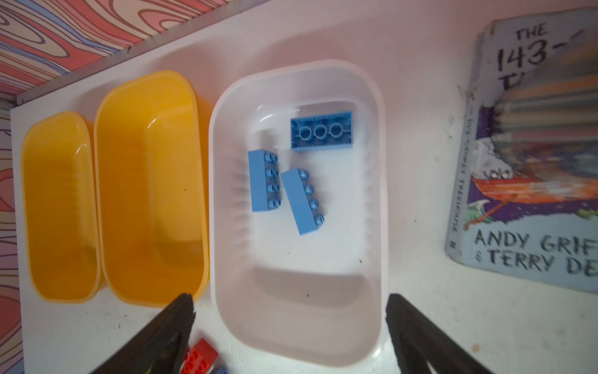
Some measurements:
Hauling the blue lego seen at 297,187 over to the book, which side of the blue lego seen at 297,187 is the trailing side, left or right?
left
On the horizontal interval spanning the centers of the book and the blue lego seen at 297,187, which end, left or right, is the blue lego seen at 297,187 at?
left
